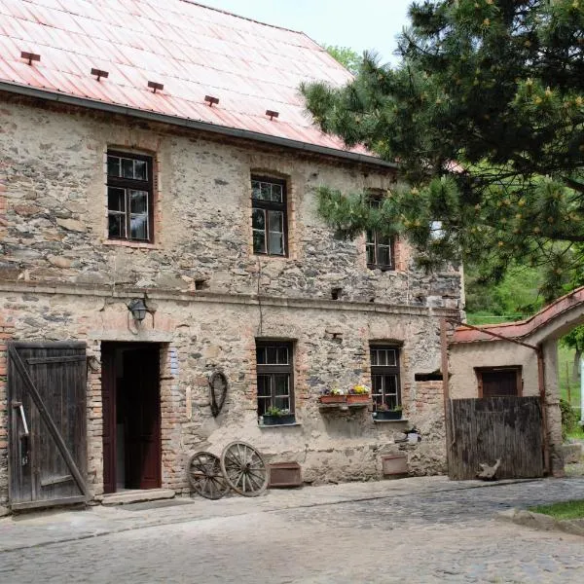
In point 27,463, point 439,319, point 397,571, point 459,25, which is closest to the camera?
point 397,571

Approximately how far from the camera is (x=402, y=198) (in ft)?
35.3

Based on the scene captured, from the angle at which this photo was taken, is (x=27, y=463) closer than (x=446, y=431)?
Yes

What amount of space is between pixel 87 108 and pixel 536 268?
6.44 metres

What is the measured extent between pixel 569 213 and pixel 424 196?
153cm

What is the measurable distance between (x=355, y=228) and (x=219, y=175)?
3717 millimetres

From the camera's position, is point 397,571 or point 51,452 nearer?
point 397,571

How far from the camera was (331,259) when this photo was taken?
16.2 m

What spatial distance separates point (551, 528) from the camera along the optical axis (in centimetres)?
1045

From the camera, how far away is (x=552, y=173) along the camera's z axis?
1098 centimetres

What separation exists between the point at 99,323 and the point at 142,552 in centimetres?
438

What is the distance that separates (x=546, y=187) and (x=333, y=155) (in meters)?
6.65

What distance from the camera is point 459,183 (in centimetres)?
1151

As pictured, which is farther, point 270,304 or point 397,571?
point 270,304

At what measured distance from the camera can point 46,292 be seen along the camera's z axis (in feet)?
41.5

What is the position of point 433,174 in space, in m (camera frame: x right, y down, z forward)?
(1.74, -1.44, 11.75)

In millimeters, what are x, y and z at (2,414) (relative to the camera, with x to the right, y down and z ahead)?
(-3680, 1552, 12164)

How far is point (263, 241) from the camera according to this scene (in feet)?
50.6

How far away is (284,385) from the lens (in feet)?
50.9

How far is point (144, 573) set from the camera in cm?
845

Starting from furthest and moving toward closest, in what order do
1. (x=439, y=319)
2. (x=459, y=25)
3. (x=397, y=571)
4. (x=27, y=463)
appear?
(x=439, y=319) > (x=27, y=463) > (x=459, y=25) > (x=397, y=571)

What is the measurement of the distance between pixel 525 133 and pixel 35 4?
29.1 feet

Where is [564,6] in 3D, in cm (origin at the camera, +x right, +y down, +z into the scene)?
(264, -278, 930)
